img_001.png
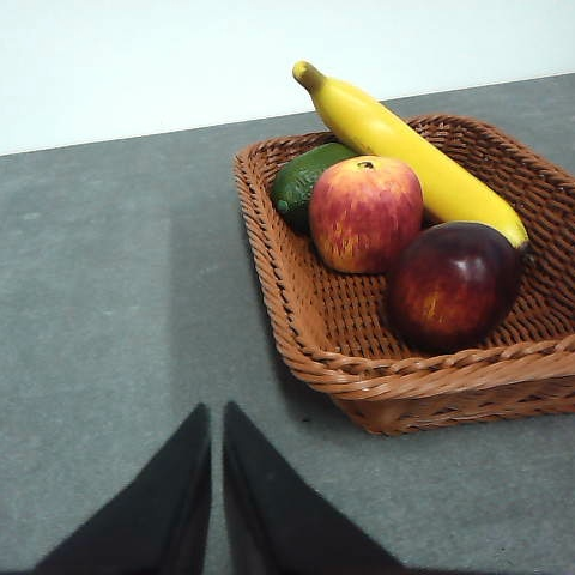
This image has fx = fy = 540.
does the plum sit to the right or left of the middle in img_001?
right
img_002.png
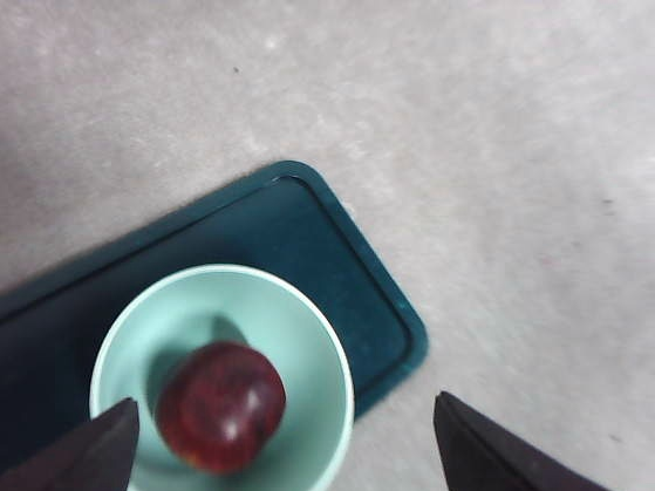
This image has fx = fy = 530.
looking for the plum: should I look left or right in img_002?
left
